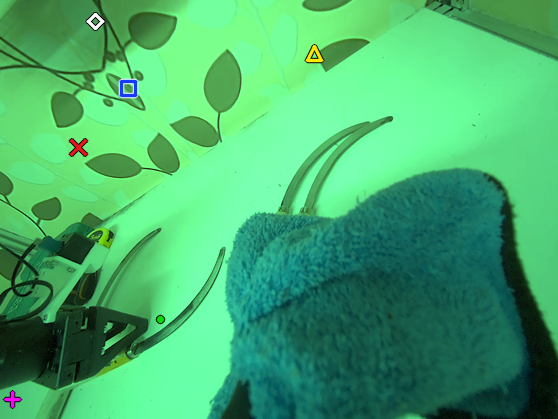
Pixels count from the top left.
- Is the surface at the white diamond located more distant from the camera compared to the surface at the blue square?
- no
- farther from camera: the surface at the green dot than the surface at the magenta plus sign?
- no
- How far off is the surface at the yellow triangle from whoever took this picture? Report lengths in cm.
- 46.2 centimeters
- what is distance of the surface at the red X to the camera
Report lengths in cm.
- 53.0 centimeters
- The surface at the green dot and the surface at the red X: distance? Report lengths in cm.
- 43.1 centimeters
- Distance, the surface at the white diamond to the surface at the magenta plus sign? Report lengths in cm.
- 62.2 centimeters
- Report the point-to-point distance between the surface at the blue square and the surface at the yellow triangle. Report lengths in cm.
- 36.8 centimeters
